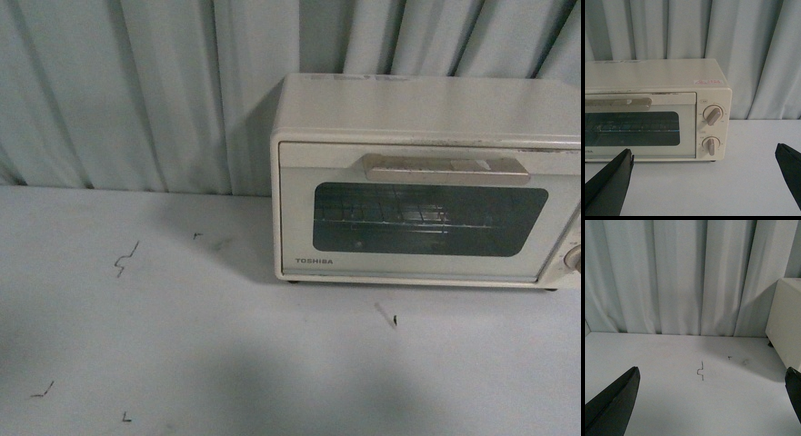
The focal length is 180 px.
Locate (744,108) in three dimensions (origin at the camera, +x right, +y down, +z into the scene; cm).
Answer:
(15.7, 0.1, 56.1)

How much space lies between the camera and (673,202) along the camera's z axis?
1.106ft

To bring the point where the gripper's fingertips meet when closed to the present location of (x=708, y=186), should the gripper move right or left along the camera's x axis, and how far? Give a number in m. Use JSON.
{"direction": "right", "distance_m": 0.030}

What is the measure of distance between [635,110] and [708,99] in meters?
0.12

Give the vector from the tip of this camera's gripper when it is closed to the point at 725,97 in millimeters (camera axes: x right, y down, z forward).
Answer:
(53, -42, 212)

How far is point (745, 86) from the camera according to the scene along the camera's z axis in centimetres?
52.0

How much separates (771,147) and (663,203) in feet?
0.99

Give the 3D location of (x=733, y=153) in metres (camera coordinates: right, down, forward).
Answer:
(0.100, 0.113, 0.453)

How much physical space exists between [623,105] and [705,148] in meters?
0.18

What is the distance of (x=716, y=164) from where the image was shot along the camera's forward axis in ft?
1.38

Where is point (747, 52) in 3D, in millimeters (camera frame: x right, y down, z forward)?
(137, -142, 466)

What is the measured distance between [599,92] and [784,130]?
1.628ft

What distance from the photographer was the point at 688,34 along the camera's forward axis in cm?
44.3

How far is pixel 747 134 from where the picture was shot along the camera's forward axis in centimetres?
52.1

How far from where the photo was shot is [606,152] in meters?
0.38

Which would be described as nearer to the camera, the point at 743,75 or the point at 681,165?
the point at 681,165

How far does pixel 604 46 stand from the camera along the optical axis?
0.46 m

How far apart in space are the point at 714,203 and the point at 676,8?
16.47 inches

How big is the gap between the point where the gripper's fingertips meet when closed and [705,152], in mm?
283

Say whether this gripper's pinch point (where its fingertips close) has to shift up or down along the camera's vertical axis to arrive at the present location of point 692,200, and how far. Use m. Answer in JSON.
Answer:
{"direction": "down", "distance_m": 0.154}

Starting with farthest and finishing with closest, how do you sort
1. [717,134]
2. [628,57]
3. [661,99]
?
1. [628,57]
2. [717,134]
3. [661,99]

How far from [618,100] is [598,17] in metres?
0.26

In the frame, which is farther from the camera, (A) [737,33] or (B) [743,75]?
(B) [743,75]

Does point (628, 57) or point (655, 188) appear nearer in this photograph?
point (655, 188)

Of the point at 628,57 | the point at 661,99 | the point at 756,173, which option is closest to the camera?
the point at 661,99

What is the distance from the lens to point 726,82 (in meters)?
0.33

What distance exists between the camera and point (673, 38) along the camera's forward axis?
17.33 inches
